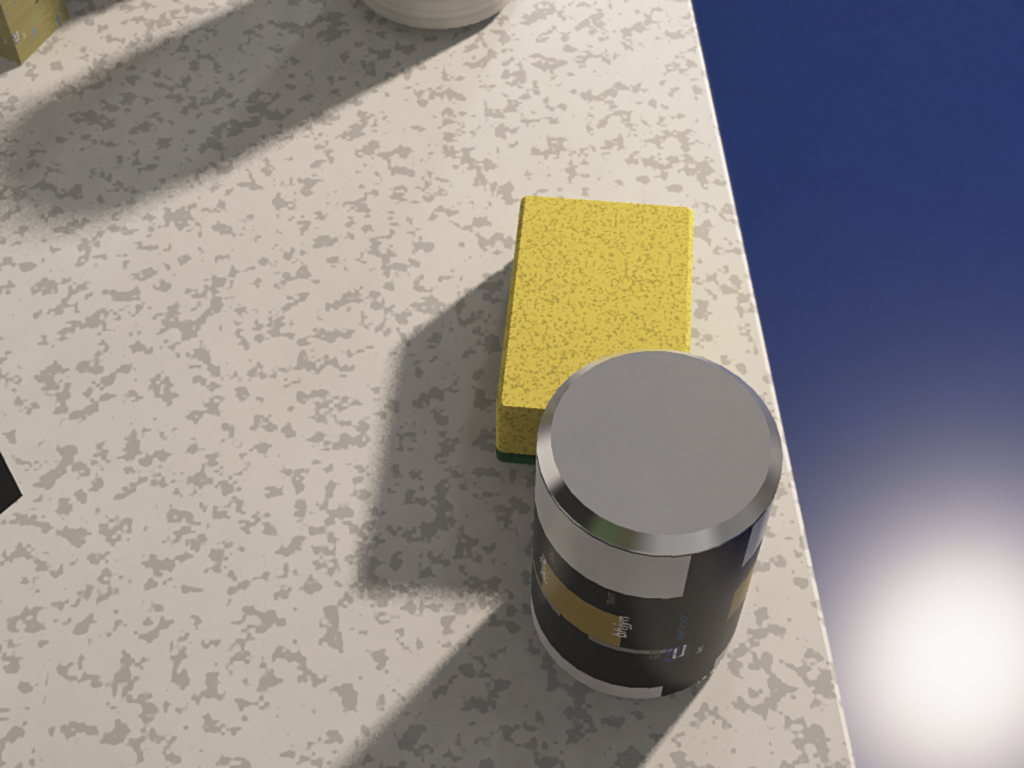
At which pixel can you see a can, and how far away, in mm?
(649,518), 418 mm

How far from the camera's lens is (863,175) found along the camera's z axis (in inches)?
74.36

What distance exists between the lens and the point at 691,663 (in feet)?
1.586

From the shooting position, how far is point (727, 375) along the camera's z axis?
44.8 cm

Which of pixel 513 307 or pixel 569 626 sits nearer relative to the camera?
pixel 569 626

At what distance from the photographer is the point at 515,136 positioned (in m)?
0.663

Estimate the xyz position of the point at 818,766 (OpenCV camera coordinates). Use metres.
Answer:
(0.103, 0.129, 0.490)

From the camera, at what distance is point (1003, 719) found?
1.453m

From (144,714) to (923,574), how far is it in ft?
3.919

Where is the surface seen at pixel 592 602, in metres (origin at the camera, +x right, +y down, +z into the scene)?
(0.025, 0.068, 0.452)

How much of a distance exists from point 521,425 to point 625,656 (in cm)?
10.3

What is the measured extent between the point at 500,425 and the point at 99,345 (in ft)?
0.573

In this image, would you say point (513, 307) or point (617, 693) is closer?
point (617, 693)

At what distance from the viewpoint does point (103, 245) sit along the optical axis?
0.623m

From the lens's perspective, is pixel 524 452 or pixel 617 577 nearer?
pixel 617 577

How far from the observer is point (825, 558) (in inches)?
61.35

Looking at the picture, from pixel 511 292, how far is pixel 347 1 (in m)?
0.231

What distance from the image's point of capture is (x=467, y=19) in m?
0.695
